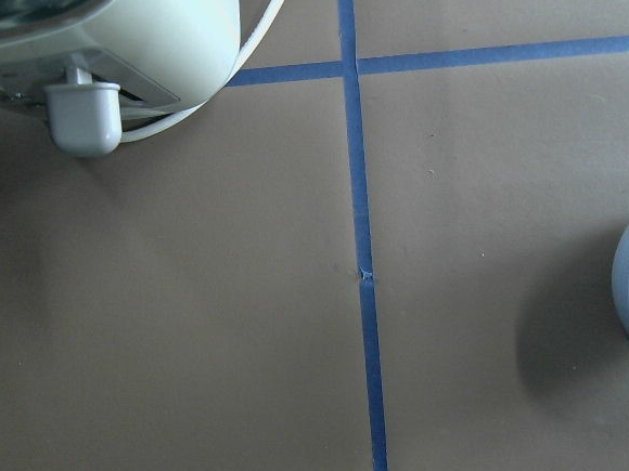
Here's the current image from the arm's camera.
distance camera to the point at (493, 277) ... 329 mm
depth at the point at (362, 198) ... 326 mm
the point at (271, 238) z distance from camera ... 329 mm
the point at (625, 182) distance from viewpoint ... 324 mm
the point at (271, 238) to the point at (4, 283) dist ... 180 mm
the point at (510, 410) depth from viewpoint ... 336 mm
